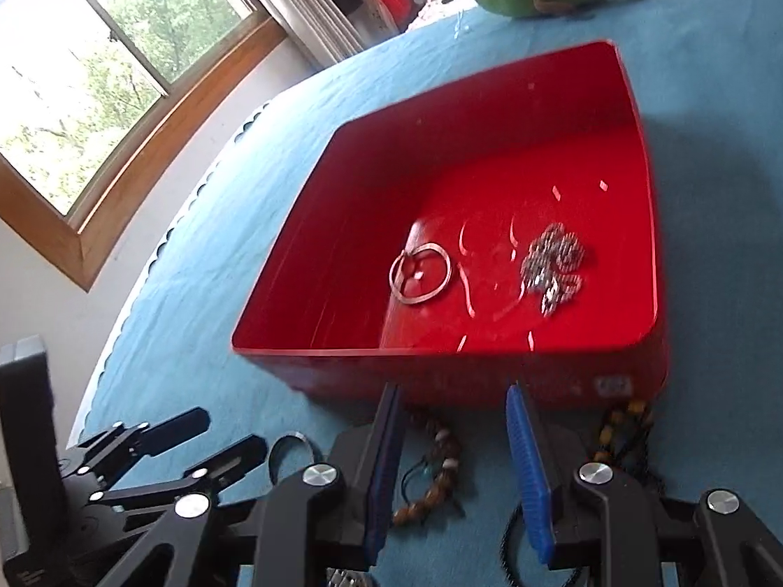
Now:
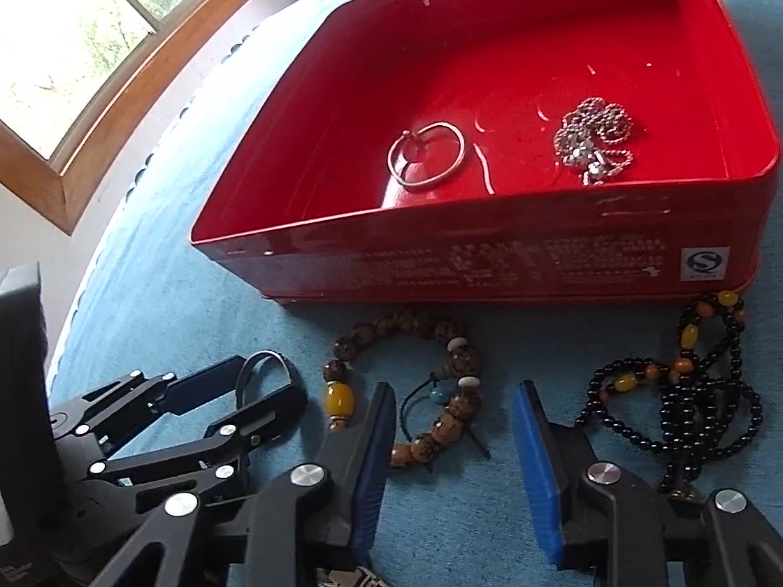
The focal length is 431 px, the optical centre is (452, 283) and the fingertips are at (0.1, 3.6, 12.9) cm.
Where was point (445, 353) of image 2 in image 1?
[433, 443]
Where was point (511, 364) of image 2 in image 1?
[480, 452]
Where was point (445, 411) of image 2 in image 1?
[433, 484]
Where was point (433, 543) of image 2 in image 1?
[426, 578]
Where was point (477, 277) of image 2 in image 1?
[456, 392]
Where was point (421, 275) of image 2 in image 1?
[415, 389]
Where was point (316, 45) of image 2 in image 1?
[326, 163]
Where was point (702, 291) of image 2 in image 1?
[617, 402]
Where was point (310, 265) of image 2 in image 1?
[329, 373]
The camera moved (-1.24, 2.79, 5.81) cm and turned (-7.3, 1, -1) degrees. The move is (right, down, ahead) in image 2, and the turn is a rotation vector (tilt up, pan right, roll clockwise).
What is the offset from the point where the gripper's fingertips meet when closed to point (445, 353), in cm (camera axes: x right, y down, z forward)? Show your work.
In image 1: (433, 443)
Lens distortion: too large to triangulate
Depth ≈ 17.3 cm
Right of the camera = (x - centre x) · depth / focal length = (445 - 452) · 17.3 / 431 = -0.3 cm
Down from the camera = (y - centre y) · depth / focal length = (353 - 283) · 17.3 / 431 = 2.8 cm
From the fingertips = (right, down, depth) - fingertips = (-0.3, 2.8, 17.3) - (0.1, 3.6, 12.9) = (-0.4, -0.8, 4.4) cm
Would the fingertips close on that exact spot? no
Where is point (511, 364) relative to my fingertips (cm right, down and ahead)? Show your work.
In image 1: (480, 452)
Lens distortion: small
Without the rotation = (480, 452) rotated by (7.3, -1, 1) degrees = (469, 392)
Disparity in x = 469 - 511 = -42 px
Pixels from centre = 469 - 452 = 17 px
Depth = (focal length · move right - pixels from centre · move ahead) / disparity = (431 · (-1.24) - 17 · 5.81) / (-42) = (-534.44 - 98.77) / (-42) = -633.21 / (-42) = 15.1 cm
Right of the camera = (x - centre x) · depth / focal length = (511 - 452) · 15.1 / 431 = 2.1 cm
Down from the camera = (y - centre y) · depth / focal length = (364 - 283) · 15.1 / 431 = 2.8 cm
From the fingertips = (right, down, depth) - fingertips = (2.1, 2.8, 15.1) - (0.1, 3.6, 12.9) = (2.0, -0.8, 2.2) cm
Would the fingertips close on that exact spot? no
